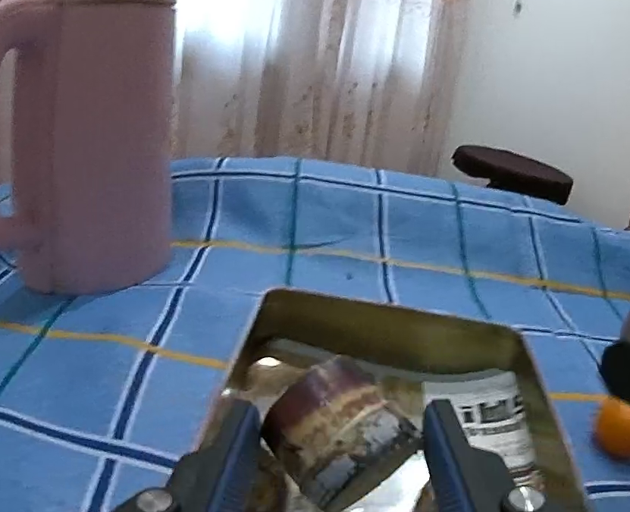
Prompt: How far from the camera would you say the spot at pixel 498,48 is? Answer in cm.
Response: 226.9 centimeters

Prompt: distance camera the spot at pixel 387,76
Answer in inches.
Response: 75.5 inches

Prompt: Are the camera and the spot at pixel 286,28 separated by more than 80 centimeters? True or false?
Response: true

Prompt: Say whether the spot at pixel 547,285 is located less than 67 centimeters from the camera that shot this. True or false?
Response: true

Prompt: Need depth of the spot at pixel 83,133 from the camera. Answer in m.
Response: 0.270 meters

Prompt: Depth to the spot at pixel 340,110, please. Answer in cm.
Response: 164.5 centimeters

